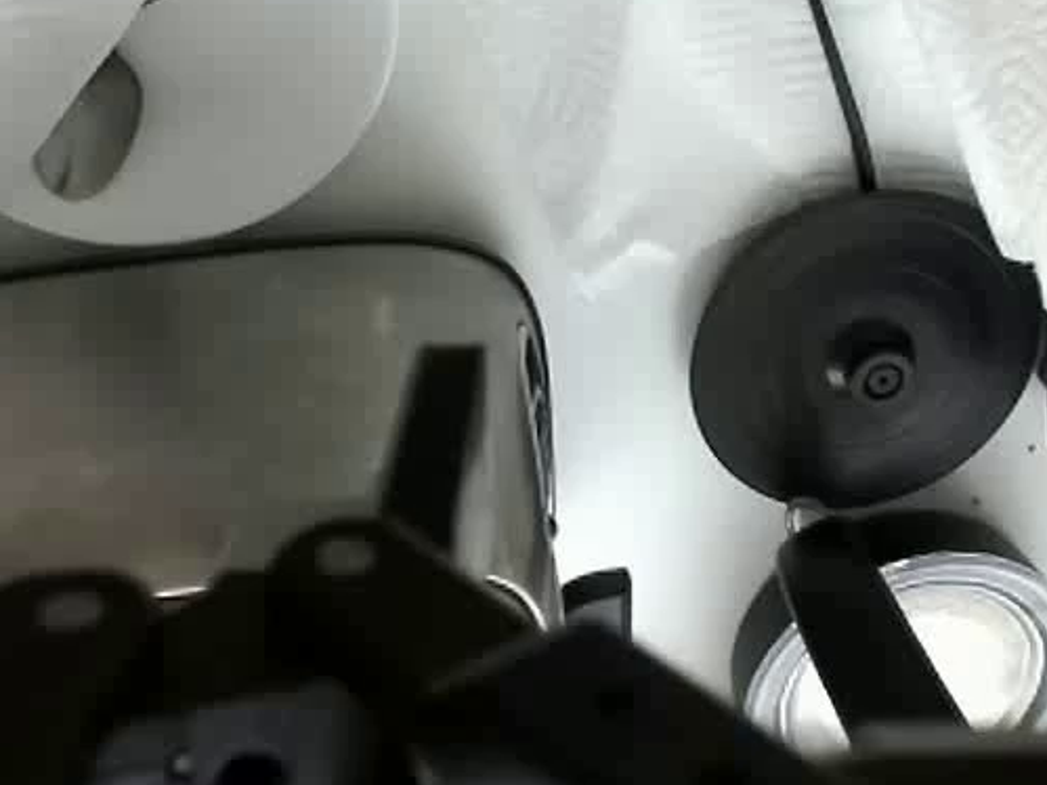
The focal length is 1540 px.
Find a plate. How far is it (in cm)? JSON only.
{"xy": [259, 51], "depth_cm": 52.3}
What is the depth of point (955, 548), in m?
0.657
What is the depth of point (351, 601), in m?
0.111
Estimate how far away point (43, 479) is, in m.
0.440
